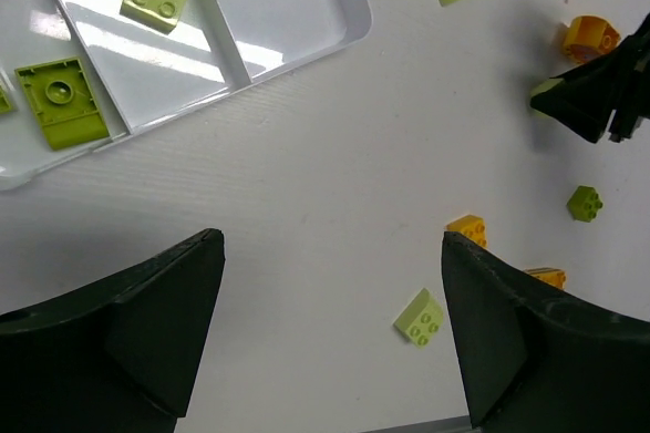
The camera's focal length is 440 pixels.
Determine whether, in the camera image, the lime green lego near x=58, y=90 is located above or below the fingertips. Above.
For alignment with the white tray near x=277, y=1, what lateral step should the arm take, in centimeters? Left: 4.6 centimeters.
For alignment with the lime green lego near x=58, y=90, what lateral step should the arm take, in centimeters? Left: 16.1 centimeters.
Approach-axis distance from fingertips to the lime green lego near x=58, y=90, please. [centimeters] 11.8 centimeters.
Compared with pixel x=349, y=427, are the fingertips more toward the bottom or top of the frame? Top.
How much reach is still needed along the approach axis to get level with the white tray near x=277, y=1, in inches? 8.7 inches.
